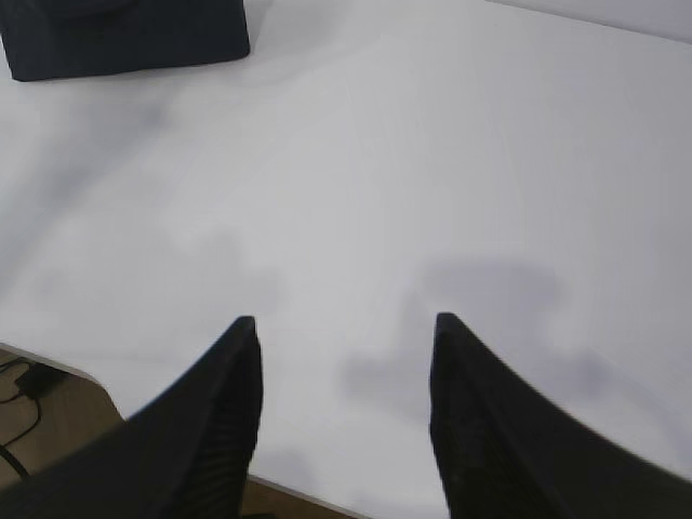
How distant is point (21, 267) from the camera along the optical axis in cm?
40.6

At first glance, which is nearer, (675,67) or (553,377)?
(553,377)

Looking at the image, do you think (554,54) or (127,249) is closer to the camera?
(127,249)

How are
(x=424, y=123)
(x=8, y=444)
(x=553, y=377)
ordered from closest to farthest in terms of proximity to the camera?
(x=553, y=377) → (x=424, y=123) → (x=8, y=444)

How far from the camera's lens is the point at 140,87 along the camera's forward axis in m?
0.534

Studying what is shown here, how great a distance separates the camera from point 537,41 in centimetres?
60.7

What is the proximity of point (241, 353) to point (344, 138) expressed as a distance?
419 millimetres

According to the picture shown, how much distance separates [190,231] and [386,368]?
192 millimetres

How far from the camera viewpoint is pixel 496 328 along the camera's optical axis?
0.389 meters

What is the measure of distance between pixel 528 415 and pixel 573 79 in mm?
569

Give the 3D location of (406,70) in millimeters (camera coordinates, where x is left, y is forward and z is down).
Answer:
(-61, 566, -180)

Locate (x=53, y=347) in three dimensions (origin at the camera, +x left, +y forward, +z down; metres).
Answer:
(0.203, 0.369, 0.074)

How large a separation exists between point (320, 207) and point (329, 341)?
125mm

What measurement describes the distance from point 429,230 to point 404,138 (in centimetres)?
11.1

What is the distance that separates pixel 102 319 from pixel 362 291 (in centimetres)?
18.9

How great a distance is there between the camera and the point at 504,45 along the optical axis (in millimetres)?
600

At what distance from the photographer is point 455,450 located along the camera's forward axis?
0.099 m

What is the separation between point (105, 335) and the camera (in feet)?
1.232

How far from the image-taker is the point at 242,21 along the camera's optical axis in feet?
1.756

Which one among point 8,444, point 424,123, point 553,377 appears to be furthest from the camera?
point 8,444

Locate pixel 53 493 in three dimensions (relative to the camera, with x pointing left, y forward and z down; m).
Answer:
(0.033, 0.060, 0.029)

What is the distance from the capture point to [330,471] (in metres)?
0.328

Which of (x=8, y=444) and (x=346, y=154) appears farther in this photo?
(x=8, y=444)
